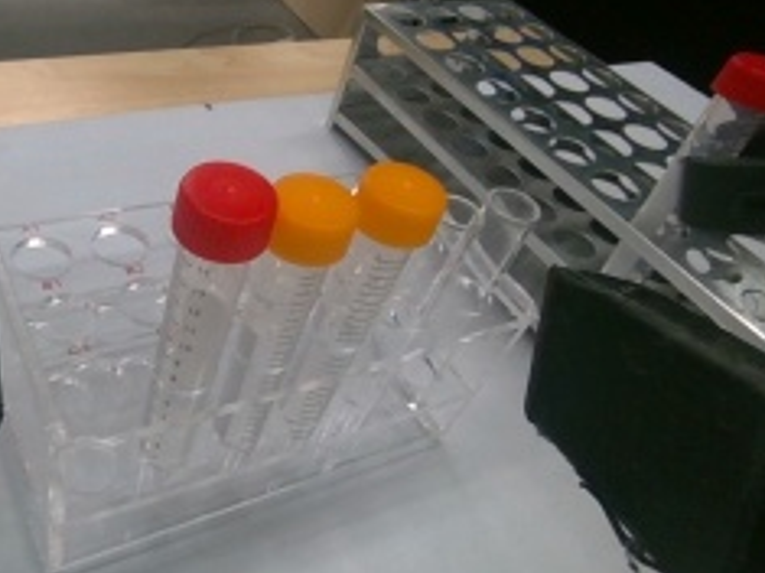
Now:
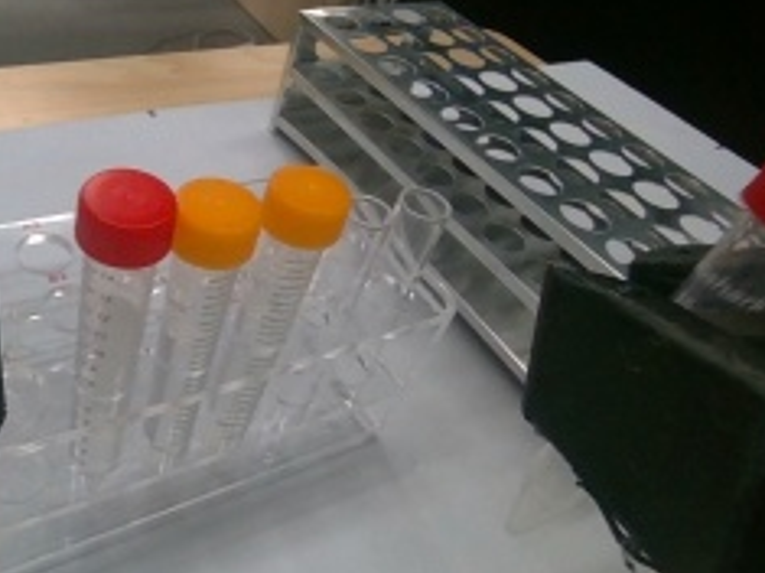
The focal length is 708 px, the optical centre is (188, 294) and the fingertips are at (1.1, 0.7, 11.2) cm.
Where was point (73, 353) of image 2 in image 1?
[152, 345]
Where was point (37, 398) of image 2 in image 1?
[117, 391]
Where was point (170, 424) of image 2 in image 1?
[243, 421]
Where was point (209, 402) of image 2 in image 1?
[282, 399]
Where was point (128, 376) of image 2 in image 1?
[210, 371]
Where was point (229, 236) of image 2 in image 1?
[325, 232]
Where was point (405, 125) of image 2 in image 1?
[469, 124]
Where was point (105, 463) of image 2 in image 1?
[176, 458]
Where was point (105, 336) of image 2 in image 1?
[193, 331]
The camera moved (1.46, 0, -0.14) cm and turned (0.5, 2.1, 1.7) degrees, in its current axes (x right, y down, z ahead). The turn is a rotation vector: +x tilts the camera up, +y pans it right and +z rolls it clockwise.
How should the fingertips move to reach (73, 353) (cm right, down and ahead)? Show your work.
Match in image 1: (152, 345)
Lens distortion: small
Without the rotation = (152, 345) rotated by (-0.5, -2.1, -1.7) degrees = (128, 353)
Shift in x = 128 - 73 = 55 px
Pixels from centre = 128 - 188 = -60 px
Depth = (focal length * move right - pixels from centre * move ahead) / shift = (708 * 1.46 - (-60) * (-0.14)) / 55 = (1033.68 - 8.4) / 55 = 1025.28 / 55 = 18.6 cm
Right of the camera = (x - centre x) * depth / focal length = (73 - 188) * 18.6 / 708 = -3.0 cm
Down from the camera = (y - centre y) * depth / focal length = (353 - 294) * 18.6 / 708 = 1.6 cm
Offset = (right, down, depth) - fingertips = (-3.0, 1.6, 18.6) - (1.1, 0.7, 11.2) = (-4.1, 0.9, 7.4) cm
Would the fingertips close on that exact spot? no
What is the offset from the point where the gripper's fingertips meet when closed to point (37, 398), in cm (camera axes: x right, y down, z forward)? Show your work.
Match in image 1: (117, 391)
Lens distortion: small
Without the rotation = (117, 391) rotated by (-0.5, -2.1, -1.7) degrees = (94, 400)
Shift in x = 94 - 37 = 57 px
Pixels from centre = 94 - 188 = -94 px
Depth = (focal length * move right - pixels from centre * move ahead) / shift = (708 * 1.46 - (-94) * (-0.14)) / 57 = (1033.68 - 13.16) / 57 = 1020.52 / 57 = 17.9 cm
Right of the camera = (x - centre x) * depth / focal length = (37 - 188) * 17.9 / 708 = -3.8 cm
Down from the camera = (y - centre y) * depth / focal length = (398 - 294) * 17.9 / 708 = 2.6 cm
Offset = (right, down, depth) - fingertips = (-3.8, 2.6, 17.9) - (1.1, 0.7, 11.2) = (-4.9, 1.9, 6.7) cm
Would the fingertips close on that exact spot? no
